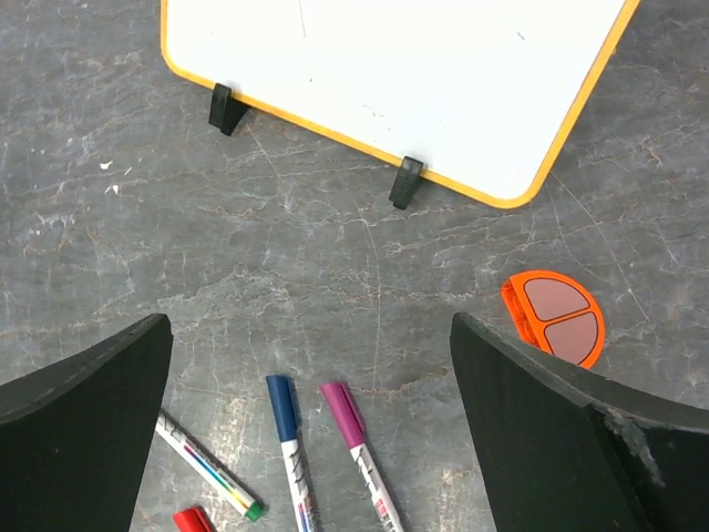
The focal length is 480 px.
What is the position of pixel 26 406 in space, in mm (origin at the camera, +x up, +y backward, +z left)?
(-23, -72, 53)

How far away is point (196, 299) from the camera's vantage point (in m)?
0.332

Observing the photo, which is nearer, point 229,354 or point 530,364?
point 530,364

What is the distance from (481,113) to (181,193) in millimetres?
222

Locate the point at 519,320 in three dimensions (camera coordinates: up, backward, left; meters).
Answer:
(-0.034, -0.301, -0.100)

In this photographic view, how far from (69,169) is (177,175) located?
0.326 ft

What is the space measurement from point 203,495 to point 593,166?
33.3 cm

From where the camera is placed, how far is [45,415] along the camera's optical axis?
0.075 m

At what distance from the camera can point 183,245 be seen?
0.346m

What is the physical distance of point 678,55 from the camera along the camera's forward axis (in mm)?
349

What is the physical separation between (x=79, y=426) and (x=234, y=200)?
0.919 ft

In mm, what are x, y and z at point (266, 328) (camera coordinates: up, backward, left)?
(-42, -321, 60)

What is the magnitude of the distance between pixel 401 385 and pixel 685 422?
24.0cm

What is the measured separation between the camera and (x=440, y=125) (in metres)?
0.299

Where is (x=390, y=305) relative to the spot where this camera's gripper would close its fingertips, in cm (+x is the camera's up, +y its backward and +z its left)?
(-0.8, -16.9, -3.7)

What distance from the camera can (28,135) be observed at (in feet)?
1.283

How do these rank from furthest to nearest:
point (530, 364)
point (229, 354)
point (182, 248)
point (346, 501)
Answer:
point (182, 248)
point (229, 354)
point (346, 501)
point (530, 364)

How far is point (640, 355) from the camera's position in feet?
0.968

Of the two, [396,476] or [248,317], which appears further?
[248,317]

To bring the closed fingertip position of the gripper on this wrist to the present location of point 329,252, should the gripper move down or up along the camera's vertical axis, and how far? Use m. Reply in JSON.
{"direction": "up", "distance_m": 0.027}

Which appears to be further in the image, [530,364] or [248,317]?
[248,317]

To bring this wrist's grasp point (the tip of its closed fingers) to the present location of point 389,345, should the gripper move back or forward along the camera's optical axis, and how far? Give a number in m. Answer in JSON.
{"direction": "forward", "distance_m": 0.161}

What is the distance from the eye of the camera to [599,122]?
0.341 meters

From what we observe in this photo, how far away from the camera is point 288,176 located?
1.158 ft

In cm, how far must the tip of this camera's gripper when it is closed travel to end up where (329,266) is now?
18.1

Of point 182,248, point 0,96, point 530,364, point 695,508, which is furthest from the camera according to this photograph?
point 0,96

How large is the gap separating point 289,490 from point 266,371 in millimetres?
74
